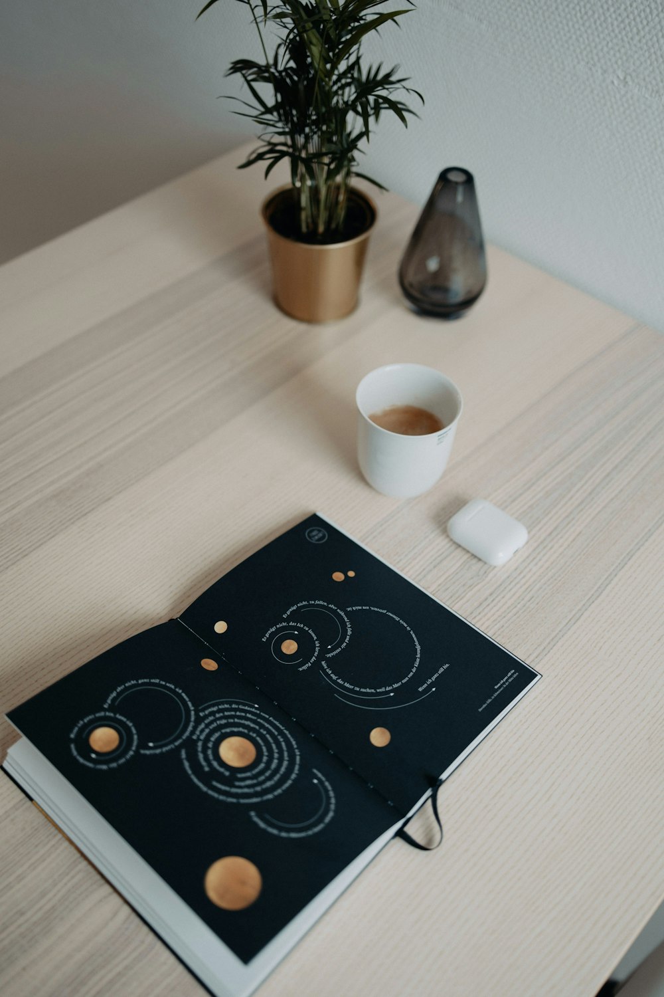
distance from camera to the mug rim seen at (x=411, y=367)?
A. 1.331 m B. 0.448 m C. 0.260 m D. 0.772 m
D
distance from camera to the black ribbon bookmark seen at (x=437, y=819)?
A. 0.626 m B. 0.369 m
A
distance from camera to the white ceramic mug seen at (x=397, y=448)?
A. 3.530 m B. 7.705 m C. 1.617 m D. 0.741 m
D
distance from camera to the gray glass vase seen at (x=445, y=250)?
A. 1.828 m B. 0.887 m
B
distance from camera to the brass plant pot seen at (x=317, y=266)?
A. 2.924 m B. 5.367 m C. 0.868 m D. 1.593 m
C
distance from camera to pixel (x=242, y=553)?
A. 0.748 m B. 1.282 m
A
